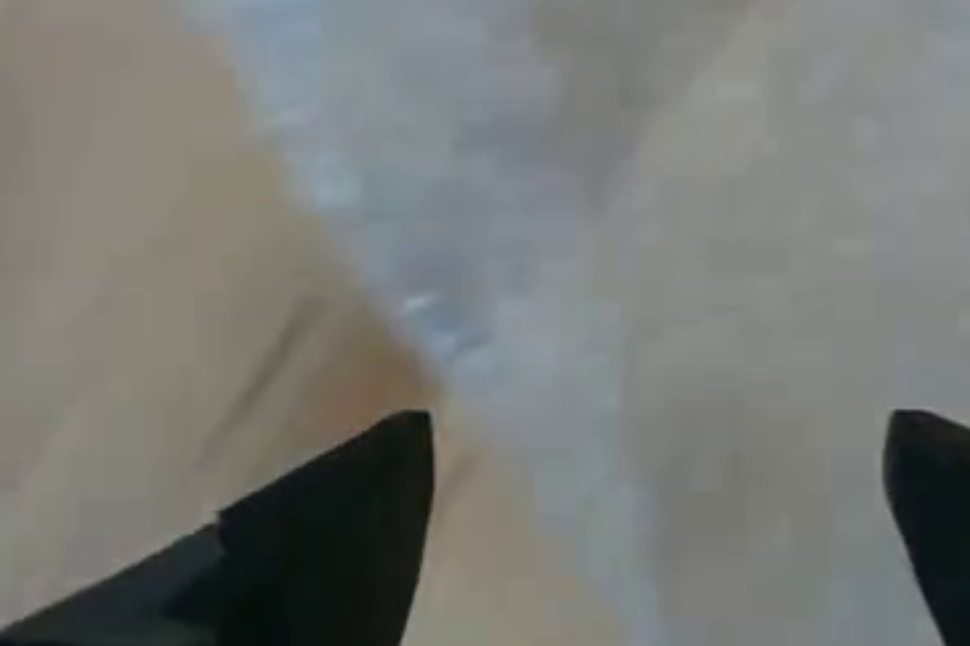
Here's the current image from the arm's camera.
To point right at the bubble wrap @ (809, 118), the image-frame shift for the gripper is up.
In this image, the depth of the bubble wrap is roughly 5 inches.
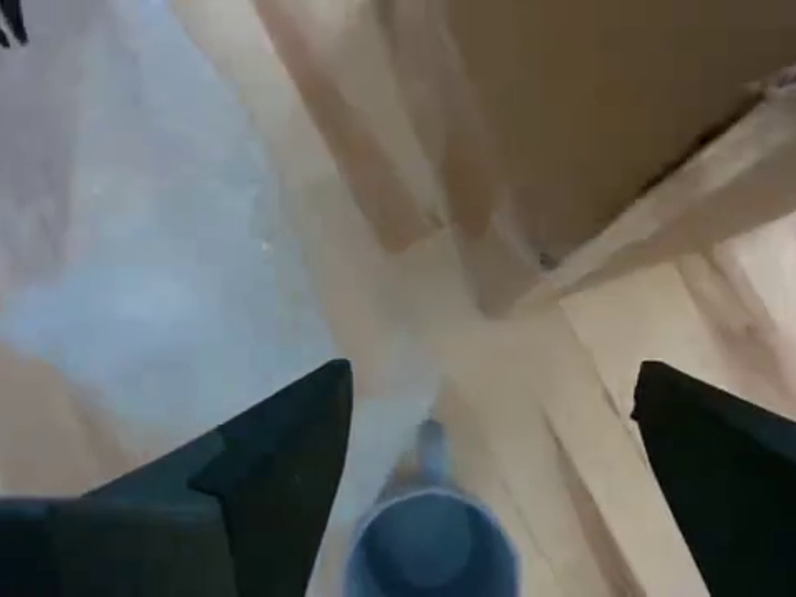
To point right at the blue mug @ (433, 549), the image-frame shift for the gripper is down.
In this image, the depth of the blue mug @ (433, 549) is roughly 13 inches.
